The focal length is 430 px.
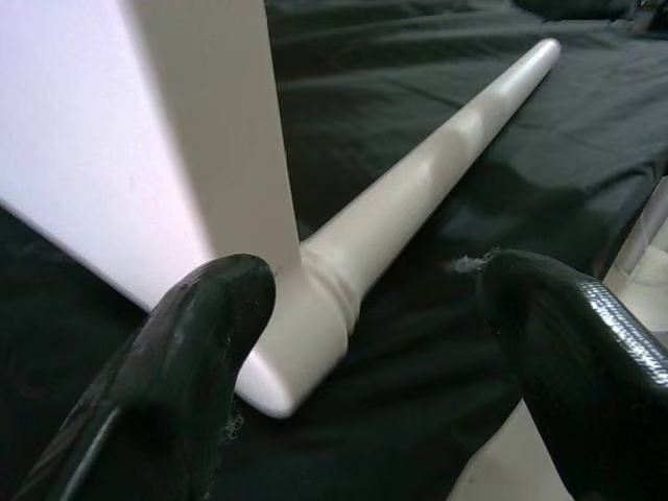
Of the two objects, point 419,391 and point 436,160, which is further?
point 436,160

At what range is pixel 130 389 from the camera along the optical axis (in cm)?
5.7

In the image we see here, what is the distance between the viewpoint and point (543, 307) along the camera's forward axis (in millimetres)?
73

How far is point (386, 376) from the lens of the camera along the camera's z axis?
0.21m

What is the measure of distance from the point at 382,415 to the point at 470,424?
40mm

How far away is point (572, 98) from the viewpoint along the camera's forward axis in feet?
1.47

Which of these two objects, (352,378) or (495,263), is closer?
(495,263)

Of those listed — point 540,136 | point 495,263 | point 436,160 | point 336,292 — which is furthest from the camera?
point 540,136

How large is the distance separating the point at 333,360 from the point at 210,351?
12.0cm

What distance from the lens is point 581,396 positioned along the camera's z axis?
6.6cm

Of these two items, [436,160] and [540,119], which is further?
[540,119]

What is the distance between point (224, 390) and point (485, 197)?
0.29 meters

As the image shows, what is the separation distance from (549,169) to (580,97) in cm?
16.0

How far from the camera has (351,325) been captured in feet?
0.64

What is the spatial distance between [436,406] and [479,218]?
15.8 centimetres

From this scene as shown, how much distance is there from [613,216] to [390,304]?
0.19 meters

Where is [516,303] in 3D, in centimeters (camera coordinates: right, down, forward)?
(3.5, 1.0, 8.2)

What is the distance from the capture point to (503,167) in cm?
35.3

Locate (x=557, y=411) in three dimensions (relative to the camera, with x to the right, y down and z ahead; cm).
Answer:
(3.8, 2.8, 7.2)

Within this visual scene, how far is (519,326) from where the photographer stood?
0.271ft

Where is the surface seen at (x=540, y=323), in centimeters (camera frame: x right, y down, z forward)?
(3.6, 1.3, 7.4)

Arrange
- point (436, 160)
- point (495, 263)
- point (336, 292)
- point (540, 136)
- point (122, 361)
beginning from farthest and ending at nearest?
1. point (540, 136)
2. point (436, 160)
3. point (336, 292)
4. point (495, 263)
5. point (122, 361)

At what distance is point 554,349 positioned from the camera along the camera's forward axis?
2.79 inches
